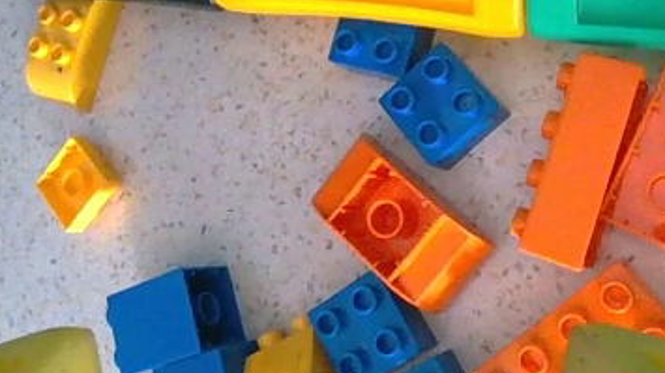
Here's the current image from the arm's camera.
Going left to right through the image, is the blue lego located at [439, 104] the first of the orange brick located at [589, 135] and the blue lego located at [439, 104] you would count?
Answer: Yes.
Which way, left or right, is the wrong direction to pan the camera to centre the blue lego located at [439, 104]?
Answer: Left.
